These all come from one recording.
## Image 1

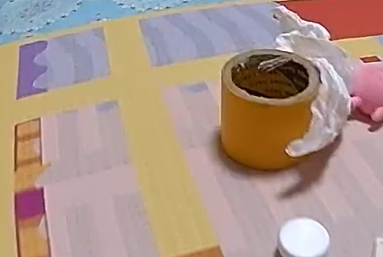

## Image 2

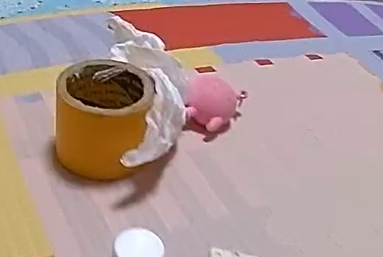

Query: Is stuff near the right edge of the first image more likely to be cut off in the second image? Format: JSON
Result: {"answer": "no"}
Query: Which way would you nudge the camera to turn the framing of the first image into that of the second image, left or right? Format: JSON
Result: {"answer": "right"}
